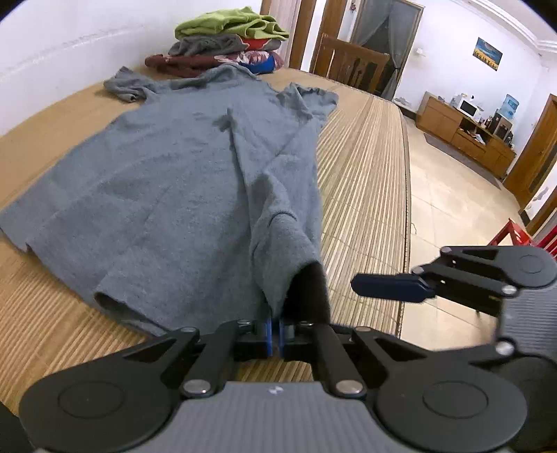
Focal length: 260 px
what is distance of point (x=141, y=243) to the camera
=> 21.1cm.
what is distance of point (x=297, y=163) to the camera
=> 31.3cm.
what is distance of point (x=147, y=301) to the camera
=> 17.6cm.
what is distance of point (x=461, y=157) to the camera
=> 304.6cm.
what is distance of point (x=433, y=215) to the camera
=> 182.2cm.
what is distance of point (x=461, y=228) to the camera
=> 181.0cm.
